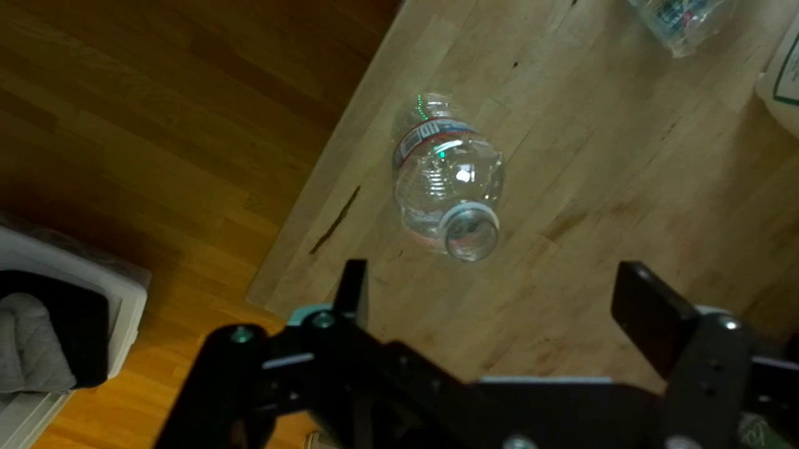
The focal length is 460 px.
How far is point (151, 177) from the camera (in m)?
1.35
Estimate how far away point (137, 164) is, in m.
1.33
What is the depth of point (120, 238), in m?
1.43
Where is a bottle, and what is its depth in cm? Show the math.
Pixel: (447, 161)
Edge pixels: (394, 173), (502, 181)
Apparent size = √((502 − 394)² + (181 − 173)²) = 108 px
True size ≈ 5.9 cm
Depth = focal length × true size ÷ apparent size = 460 × 5.9 ÷ 108 = 25.1 cm
